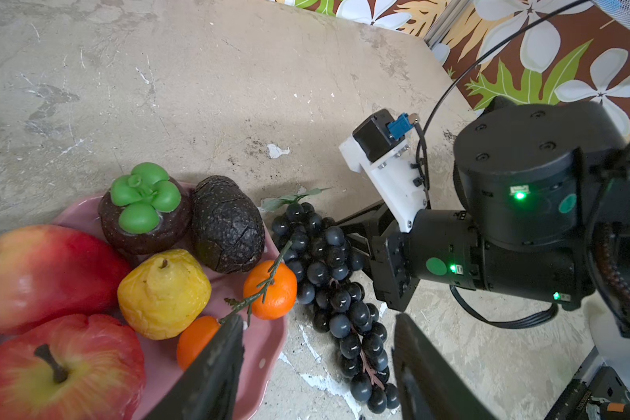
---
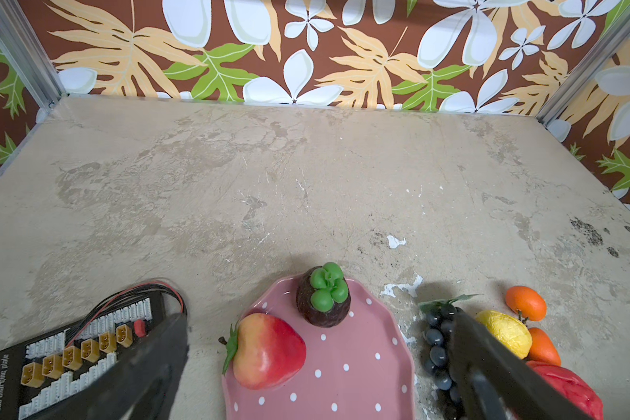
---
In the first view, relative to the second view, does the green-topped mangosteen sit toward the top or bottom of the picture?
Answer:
Top.
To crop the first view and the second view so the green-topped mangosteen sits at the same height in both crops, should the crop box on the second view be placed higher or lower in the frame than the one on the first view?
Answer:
Lower.
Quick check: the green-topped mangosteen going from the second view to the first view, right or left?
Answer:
Left.
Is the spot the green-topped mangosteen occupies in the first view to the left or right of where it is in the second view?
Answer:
Left.
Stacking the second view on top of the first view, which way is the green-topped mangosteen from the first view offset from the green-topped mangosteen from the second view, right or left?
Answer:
Left.
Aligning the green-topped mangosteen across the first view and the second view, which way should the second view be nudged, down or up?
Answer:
Up.
